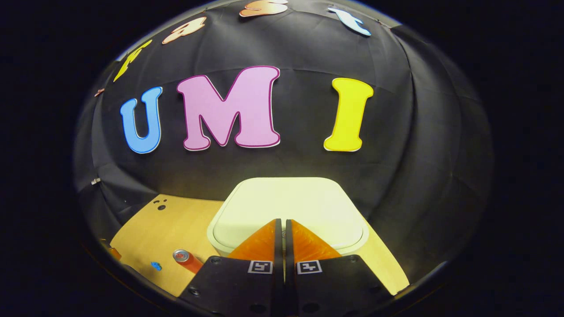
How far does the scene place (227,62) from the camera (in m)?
0.32

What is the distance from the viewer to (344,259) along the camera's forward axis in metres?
0.06

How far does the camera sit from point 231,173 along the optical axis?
0.52 m

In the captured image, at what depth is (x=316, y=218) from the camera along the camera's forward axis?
17.5 cm

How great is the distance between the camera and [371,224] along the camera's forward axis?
61.5cm

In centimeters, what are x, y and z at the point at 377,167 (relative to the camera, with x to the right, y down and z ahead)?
(43.1, 4.1, 52.9)

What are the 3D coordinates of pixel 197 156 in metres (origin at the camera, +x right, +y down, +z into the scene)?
(-0.322, -0.010, 0.472)

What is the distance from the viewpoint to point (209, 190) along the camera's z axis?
56.9 centimetres

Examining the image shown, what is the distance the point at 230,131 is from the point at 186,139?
0.18 meters

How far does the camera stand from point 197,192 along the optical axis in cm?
57.4

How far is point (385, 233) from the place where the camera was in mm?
519

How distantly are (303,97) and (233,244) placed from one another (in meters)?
0.44

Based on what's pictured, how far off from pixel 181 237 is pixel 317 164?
63.9 cm

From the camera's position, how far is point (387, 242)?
0.49 m

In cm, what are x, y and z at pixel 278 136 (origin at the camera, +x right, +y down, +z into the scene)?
(-1.3, -8.1, 45.2)

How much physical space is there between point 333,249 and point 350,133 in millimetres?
462

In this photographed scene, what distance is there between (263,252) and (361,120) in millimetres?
514

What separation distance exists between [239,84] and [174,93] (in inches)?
10.13

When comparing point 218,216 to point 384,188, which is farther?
point 384,188

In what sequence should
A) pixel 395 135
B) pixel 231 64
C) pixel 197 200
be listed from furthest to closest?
pixel 197 200 > pixel 395 135 > pixel 231 64

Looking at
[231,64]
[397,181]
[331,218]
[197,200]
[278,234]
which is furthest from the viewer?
[197,200]

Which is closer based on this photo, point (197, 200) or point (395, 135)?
point (395, 135)

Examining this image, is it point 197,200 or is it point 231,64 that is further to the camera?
point 197,200
